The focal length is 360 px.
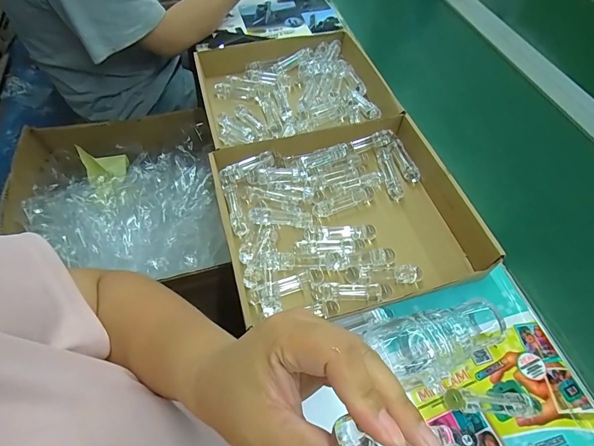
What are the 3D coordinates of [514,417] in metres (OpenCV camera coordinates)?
(0.229, 0.205, 0.378)

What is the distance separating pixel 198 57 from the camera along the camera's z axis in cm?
67.6

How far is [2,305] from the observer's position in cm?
23.7

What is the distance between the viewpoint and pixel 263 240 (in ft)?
1.564

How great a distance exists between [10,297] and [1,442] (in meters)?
0.104

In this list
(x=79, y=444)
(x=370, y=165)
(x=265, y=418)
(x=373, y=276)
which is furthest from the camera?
(x=370, y=165)

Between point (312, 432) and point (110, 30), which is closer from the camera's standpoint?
point (312, 432)

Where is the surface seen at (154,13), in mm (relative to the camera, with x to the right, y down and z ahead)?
(-272, -399, 686)

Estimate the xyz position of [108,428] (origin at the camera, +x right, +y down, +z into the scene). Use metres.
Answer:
(-0.113, 0.123, 0.216)

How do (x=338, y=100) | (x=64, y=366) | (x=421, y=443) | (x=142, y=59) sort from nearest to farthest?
(x=421, y=443) < (x=64, y=366) < (x=338, y=100) < (x=142, y=59)

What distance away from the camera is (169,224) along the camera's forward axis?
0.662 meters

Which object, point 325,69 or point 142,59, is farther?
point 142,59

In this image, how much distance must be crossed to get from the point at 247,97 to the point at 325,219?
31.4cm

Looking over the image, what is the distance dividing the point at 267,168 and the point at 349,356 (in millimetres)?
401

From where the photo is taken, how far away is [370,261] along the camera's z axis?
1.525ft

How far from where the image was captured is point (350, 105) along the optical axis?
637 mm

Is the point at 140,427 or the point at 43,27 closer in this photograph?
the point at 140,427

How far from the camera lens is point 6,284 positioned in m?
0.245

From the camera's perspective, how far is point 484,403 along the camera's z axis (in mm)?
376

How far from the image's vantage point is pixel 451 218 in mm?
496

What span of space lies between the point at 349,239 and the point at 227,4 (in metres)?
0.672

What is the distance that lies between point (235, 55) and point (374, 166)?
0.351 m

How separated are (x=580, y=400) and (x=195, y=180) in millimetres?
656
